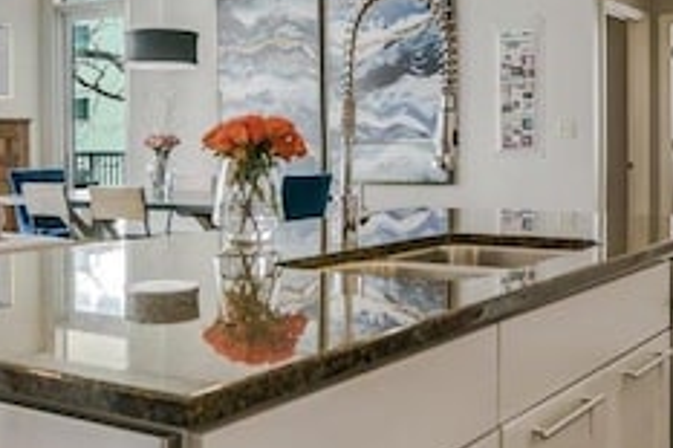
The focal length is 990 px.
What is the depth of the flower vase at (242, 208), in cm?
196.6
